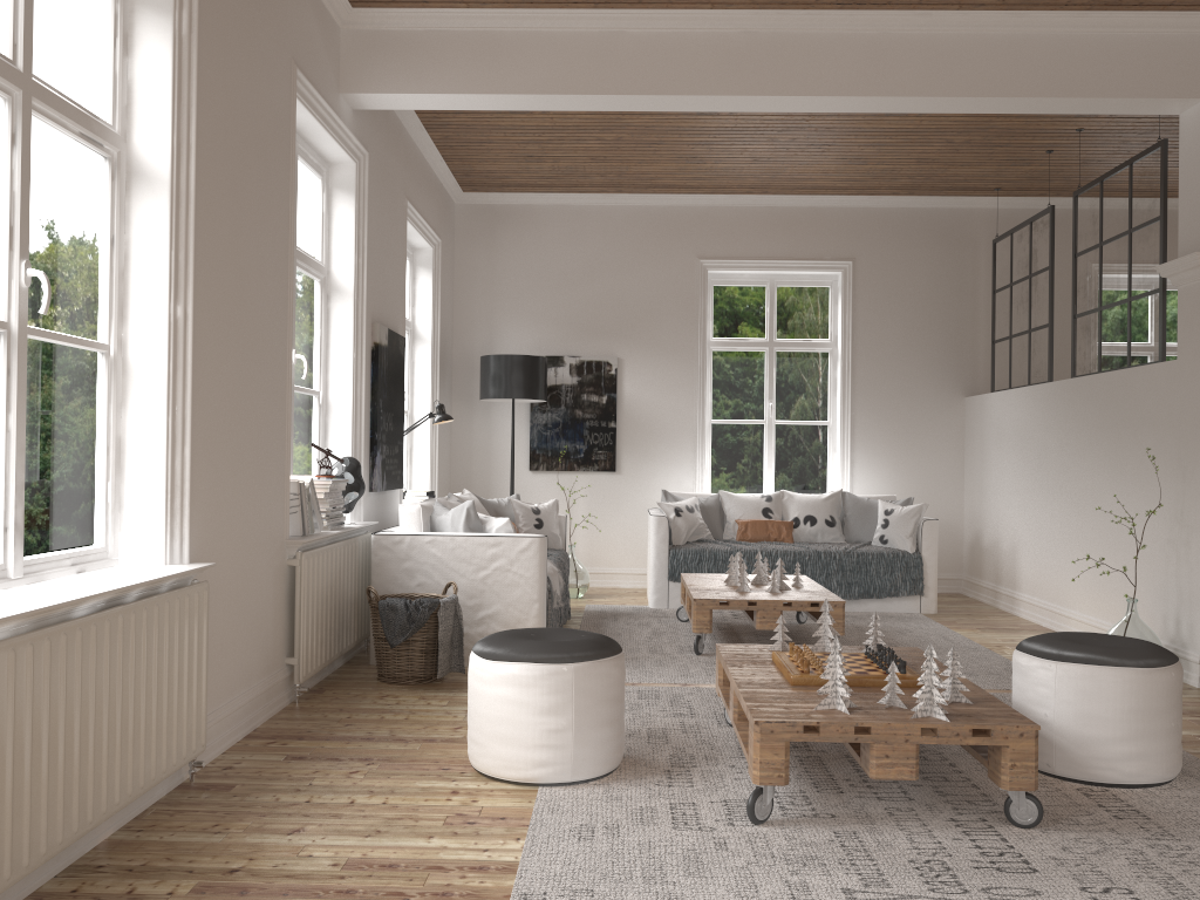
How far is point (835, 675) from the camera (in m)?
2.945
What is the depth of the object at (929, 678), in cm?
292.7
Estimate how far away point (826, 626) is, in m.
3.837
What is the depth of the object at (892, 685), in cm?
304.2
